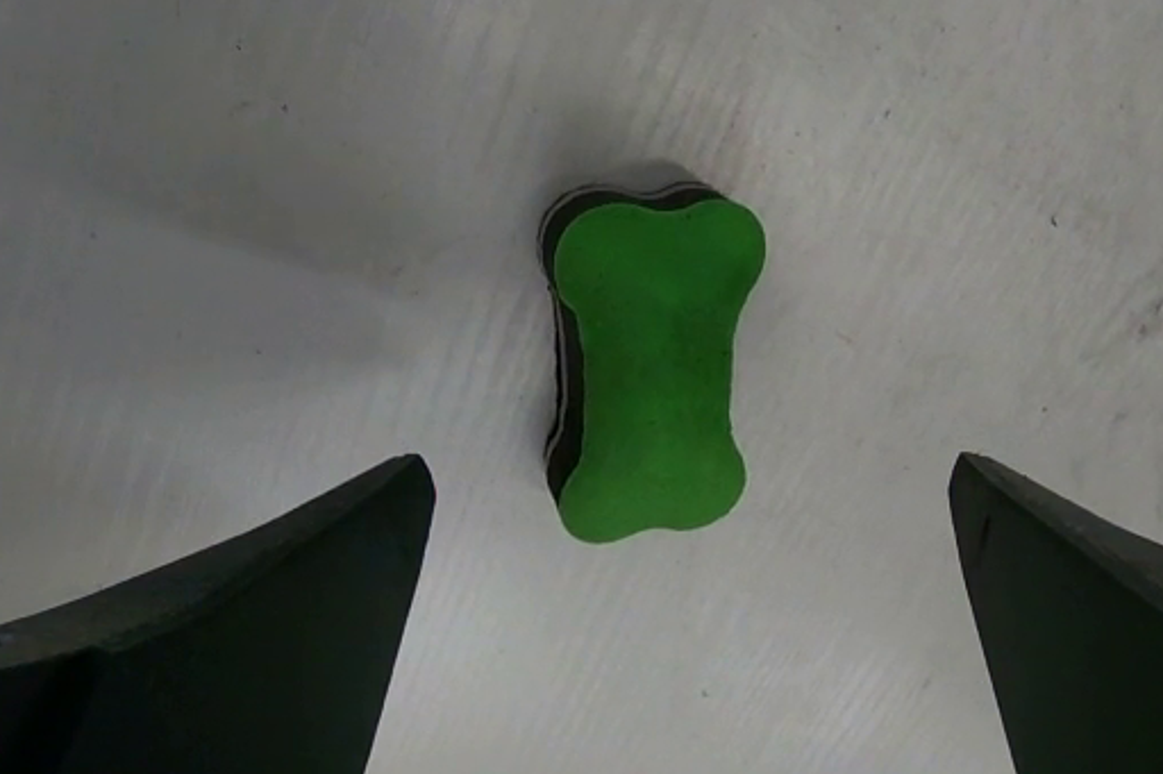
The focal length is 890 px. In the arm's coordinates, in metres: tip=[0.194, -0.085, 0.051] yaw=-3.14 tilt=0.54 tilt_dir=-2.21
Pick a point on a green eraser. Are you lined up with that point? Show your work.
Green eraser: at (655, 366)
Going straight down, the gripper lands at: (644, 403)
Offset right in the picture ≈ 0.002 m
Offset up in the picture ≈ 0.007 m
Picture right, in the arm's axes = (cos(yaw), sin(yaw)) = (cos(-3.14), sin(-3.14)) = (-1.000, -0.002)
Picture up, in the arm's axes = (-sin(yaw), cos(yaw)) = (0.002, -1.000)
Move = offset right × picture right + offset up × picture up = 0.002 × (-1.000, -0.002) + 0.007 × (0.002, -1.000) = (-0.002, -0.007) m
Goal = tip + move = (0.194, -0.085) + (-0.002, -0.007) = (0.192, -0.092) m
Distance to move = √((-0.002)² + (-0.007)²) = 0.007 m
Lined up (within 0.02 m)? 0.007 < 0.02, so yes
